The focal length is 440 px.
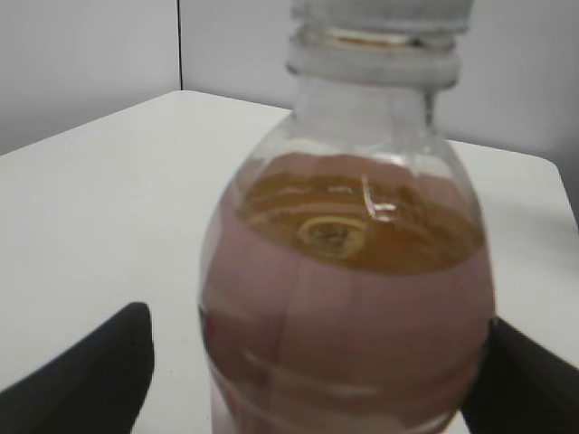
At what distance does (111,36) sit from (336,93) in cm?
30.9

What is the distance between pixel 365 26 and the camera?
582 mm

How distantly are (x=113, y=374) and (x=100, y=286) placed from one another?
8.22 inches

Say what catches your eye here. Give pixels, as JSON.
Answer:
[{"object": "bottle", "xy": [349, 271]}]

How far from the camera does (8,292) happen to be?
27.1cm

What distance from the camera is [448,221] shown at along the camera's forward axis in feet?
1.283

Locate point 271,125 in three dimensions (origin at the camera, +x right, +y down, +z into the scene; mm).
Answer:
(-23, -102, 589)

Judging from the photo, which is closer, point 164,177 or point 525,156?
point 164,177

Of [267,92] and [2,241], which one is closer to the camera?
[2,241]

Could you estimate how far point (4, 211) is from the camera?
35.1 centimetres

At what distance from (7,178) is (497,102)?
21.40 inches

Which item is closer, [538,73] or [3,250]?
[3,250]

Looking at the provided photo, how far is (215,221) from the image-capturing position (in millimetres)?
356

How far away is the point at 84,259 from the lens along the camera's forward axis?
12.07 inches

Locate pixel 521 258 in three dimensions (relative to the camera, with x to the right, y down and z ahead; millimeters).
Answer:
(181, 44, 350)

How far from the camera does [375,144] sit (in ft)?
1.808

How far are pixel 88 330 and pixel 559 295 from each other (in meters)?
0.306

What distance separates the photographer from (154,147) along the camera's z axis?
0.493 meters
